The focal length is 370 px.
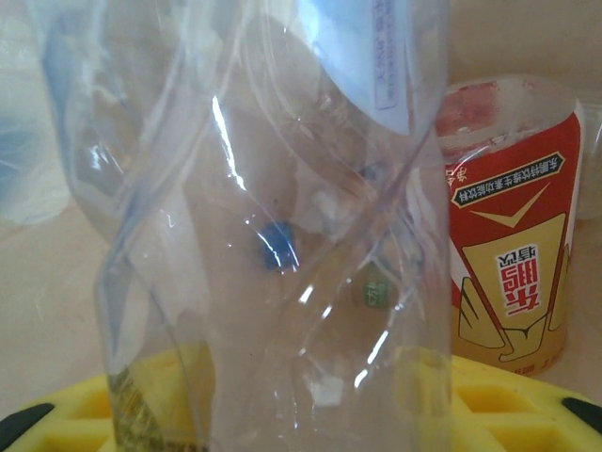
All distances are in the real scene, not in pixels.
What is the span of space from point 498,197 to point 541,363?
0.345 ft

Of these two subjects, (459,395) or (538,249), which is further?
(538,249)

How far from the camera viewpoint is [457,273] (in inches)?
5.97

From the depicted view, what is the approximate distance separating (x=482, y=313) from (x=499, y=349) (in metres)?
0.028

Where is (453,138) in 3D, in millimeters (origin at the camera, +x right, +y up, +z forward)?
(54, 31, 132)

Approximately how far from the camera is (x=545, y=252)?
14.4cm

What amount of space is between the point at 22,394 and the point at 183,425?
8.0 centimetres

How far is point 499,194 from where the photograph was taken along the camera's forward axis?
0.128 metres

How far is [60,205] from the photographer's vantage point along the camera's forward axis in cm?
13.6

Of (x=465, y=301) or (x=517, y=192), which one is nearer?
(x=517, y=192)

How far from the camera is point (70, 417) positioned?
0.059 meters

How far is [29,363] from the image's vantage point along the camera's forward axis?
0.376ft

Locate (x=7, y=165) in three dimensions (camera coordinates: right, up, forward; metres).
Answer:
(-0.099, 0.020, 0.124)

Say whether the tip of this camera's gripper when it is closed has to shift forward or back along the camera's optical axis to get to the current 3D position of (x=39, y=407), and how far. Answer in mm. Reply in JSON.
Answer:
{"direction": "back", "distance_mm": 31}

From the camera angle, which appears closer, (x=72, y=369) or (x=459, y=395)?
(x=459, y=395)

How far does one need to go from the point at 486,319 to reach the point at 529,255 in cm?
3.8

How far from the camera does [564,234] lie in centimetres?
14.1

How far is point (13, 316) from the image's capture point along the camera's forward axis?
117 millimetres

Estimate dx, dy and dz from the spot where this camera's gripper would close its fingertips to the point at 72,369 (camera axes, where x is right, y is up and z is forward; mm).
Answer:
(-79, -14, 31)

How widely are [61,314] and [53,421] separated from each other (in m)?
0.084

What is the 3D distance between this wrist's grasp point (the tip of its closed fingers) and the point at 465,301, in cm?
9.9

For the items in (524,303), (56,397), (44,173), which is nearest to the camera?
(56,397)

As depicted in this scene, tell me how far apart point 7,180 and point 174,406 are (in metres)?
0.106

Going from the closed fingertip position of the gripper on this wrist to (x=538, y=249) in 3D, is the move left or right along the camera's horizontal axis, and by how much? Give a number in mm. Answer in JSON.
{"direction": "right", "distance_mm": 90}

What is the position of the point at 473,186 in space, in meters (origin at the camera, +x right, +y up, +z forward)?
(0.059, 0.013, 0.126)

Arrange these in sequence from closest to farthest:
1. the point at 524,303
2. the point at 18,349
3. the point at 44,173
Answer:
the point at 18,349, the point at 44,173, the point at 524,303

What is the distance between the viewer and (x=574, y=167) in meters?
0.126
